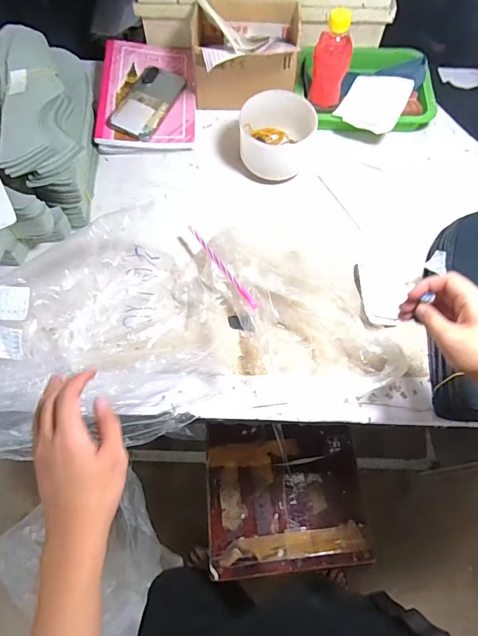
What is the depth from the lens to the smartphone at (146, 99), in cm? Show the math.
Edge pixels: (168, 71), (125, 134)
Real size parallel to the image plane: about 13.8 cm
Size in the image = sqrt((168 - 125)^2 + (134 - 71)^2) = 76 px
Focal length: about 410 px
Depth = focal length * real size / size in the image = 410 * 13.8 / 76 = 74.4 cm
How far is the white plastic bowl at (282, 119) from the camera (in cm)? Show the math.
Edge pixels: (278, 89), (278, 182)
Real size parallel to the image plane: about 15.9 cm
Size in the image = 182 - 89 = 93 px
Depth = focal length * real size / size in the image = 410 * 15.9 / 93 = 70.1 cm
